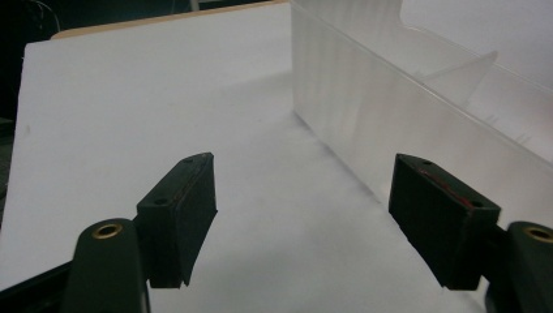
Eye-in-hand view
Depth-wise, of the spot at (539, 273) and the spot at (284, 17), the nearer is the spot at (539, 273).
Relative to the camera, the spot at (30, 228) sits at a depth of 170 mm.
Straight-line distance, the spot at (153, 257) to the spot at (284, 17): 388 mm.
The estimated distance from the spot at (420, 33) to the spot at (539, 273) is 255 mm.
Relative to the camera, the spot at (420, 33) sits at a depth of 255 mm.
